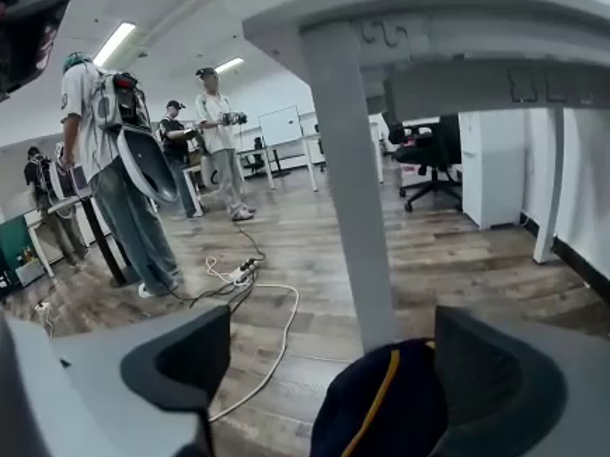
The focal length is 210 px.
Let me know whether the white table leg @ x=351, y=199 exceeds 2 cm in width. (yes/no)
Yes.
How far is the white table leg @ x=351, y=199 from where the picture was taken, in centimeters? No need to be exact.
22
